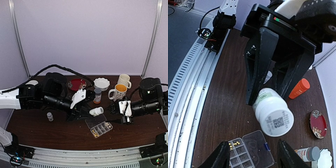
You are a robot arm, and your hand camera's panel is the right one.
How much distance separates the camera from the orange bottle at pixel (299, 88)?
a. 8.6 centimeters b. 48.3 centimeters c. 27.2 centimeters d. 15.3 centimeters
b
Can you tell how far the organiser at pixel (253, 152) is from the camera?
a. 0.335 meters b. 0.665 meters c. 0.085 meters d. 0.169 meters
a
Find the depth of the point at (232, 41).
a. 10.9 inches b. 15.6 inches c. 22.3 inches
c
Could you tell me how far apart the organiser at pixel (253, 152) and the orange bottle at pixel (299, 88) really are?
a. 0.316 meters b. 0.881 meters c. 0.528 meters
a
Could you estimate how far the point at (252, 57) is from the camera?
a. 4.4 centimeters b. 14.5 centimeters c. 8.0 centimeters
b
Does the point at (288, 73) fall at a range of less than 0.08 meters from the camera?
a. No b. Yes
a
